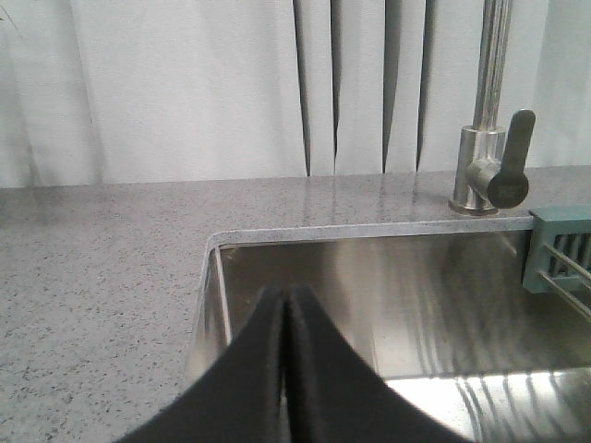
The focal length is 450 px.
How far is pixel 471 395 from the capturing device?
51.1 centimetres

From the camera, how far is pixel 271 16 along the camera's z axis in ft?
1.90

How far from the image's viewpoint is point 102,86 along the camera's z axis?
1.923ft

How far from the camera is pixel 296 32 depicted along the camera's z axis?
23.41 inches

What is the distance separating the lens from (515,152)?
1.419ft

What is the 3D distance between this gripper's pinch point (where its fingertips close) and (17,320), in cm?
29.8

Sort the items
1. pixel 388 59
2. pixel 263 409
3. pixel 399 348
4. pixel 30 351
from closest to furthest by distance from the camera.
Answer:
pixel 263 409, pixel 30 351, pixel 399 348, pixel 388 59

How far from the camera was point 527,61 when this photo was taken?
603 millimetres

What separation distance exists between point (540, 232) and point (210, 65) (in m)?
0.44

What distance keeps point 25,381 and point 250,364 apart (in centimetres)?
26.3

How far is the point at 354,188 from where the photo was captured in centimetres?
59.7

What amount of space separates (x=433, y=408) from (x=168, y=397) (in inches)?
12.95

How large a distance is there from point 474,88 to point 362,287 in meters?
0.32

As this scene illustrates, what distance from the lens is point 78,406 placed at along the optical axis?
258mm

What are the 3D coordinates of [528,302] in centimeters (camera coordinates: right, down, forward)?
(27.9, 11.6, 51.9)

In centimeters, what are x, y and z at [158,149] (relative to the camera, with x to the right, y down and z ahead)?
(-17.3, -7.1, 62.6)

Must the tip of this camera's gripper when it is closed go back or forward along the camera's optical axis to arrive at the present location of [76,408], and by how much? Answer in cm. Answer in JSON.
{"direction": "forward", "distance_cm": 13.6}

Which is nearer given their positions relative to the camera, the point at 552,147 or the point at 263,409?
the point at 263,409

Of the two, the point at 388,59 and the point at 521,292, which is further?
the point at 388,59

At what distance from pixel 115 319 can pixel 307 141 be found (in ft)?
1.27

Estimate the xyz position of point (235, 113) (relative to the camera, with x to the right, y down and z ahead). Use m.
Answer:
(-0.067, -0.120, 0.623)

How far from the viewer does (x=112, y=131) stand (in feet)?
2.00

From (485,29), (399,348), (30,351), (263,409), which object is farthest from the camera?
(399,348)

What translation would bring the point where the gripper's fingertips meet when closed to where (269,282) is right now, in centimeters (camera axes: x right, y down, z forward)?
(-1.6, 5.7, 35.8)

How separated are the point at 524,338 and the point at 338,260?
0.832 ft

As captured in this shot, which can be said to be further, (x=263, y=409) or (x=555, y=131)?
(x=555, y=131)

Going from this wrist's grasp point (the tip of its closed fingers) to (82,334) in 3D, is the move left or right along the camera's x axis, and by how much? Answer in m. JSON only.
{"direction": "left", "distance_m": 0.141}
